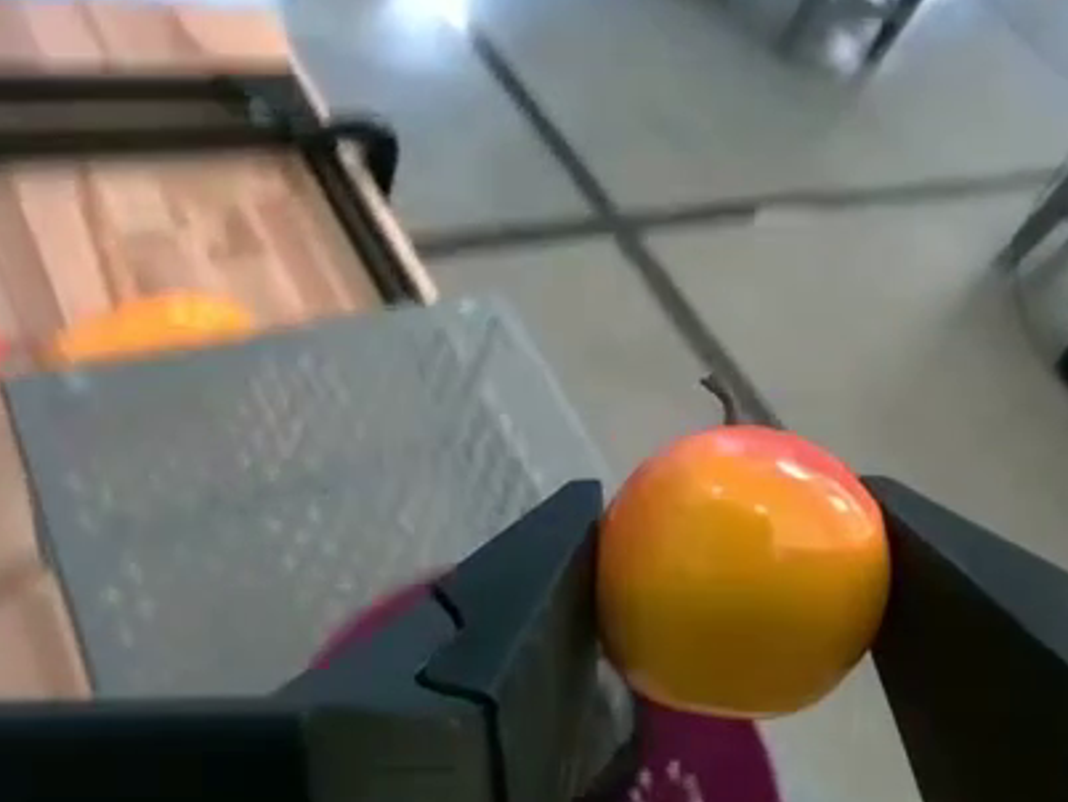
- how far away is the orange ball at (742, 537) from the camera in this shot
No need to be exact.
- It's roughly 3 in from the lens.
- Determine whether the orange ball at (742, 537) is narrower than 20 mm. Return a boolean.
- False
